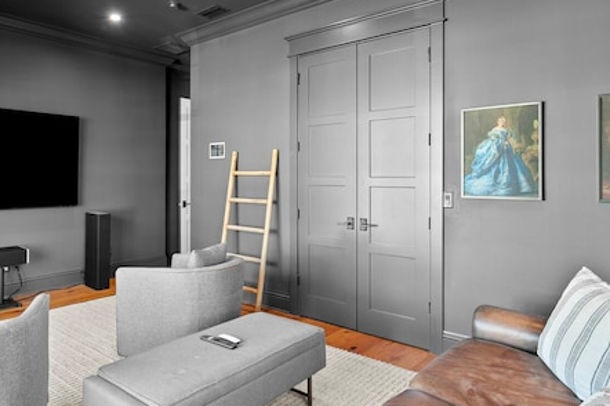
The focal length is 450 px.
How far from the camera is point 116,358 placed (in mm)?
3285

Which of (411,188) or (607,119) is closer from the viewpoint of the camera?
(607,119)

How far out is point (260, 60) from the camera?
4552 mm

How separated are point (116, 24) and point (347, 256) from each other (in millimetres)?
3518

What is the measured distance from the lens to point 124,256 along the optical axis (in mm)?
5801

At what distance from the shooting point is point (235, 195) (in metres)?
4.93

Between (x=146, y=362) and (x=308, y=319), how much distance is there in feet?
7.71

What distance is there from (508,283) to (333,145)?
176 centimetres

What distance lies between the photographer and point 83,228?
5335 millimetres

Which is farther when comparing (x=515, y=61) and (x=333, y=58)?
(x=333, y=58)

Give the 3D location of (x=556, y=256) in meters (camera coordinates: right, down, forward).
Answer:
(1.58, 0.33, 3.01)

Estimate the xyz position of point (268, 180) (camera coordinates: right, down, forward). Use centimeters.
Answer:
(-38, -24, 460)

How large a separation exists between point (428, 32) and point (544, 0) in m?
0.77

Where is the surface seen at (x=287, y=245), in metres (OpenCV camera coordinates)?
(-0.18, 0.41, 4.48)

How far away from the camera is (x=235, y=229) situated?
482 cm

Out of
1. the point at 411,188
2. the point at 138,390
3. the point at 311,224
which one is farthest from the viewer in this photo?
the point at 311,224

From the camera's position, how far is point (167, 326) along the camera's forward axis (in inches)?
117

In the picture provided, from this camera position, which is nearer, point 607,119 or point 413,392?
point 413,392

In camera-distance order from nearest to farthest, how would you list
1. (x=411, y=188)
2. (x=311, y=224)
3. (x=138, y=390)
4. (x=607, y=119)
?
(x=138, y=390)
(x=607, y=119)
(x=411, y=188)
(x=311, y=224)

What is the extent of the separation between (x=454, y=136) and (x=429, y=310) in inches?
52.0

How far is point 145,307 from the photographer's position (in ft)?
9.93

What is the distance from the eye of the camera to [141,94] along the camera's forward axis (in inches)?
231

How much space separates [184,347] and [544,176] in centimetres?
244
